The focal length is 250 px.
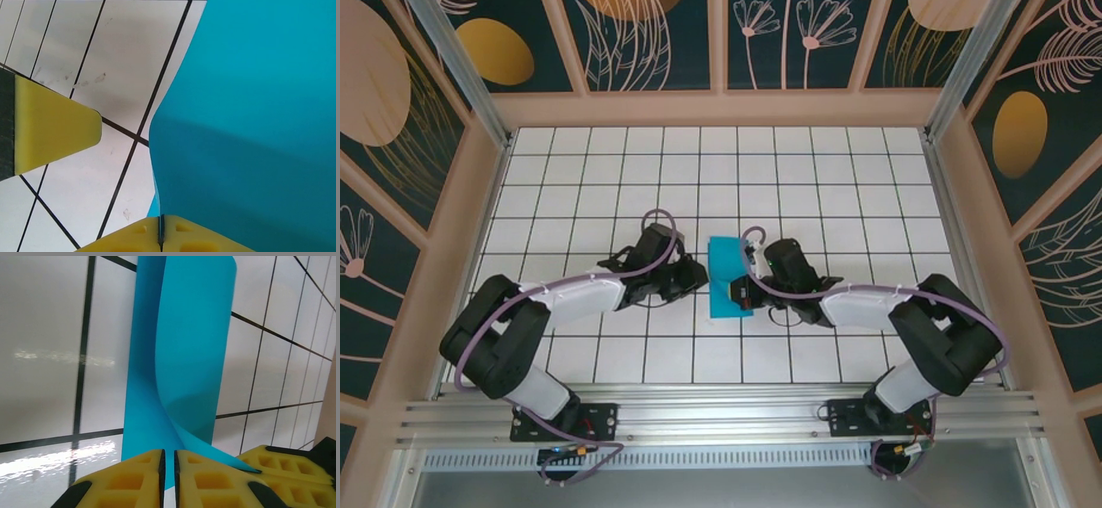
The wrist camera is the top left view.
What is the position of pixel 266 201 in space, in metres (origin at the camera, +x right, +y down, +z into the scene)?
(0.045, 0.035, 0.115)

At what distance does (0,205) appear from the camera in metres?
0.289

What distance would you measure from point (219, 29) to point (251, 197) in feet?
0.313

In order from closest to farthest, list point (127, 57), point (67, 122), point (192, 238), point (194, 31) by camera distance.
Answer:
point (192, 238) < point (67, 122) < point (194, 31) < point (127, 57)

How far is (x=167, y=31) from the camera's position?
0.177m

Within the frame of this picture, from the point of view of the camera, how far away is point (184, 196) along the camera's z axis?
14.0 cm

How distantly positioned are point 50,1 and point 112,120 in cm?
20.5

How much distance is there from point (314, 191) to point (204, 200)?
2.03 inches

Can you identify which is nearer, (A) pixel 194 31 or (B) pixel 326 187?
(B) pixel 326 187

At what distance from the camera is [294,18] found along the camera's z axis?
125mm

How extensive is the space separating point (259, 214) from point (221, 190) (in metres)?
0.021

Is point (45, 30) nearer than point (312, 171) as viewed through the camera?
No

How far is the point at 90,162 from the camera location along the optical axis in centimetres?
20.2

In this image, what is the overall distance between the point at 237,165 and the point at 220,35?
76 millimetres

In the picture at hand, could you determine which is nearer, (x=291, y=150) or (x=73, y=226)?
(x=291, y=150)

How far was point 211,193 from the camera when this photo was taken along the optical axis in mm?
132

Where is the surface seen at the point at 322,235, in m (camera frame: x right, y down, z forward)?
(0.062, 0.044, 0.101)

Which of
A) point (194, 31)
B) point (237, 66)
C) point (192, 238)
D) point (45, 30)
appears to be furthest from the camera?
point (45, 30)

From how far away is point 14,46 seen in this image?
0.349 metres

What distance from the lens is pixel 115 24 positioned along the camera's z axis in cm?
21.4

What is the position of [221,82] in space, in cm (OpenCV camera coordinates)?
(3.0, -2.4, 14.2)

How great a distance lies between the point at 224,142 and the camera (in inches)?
5.26

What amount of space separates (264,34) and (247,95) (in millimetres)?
32
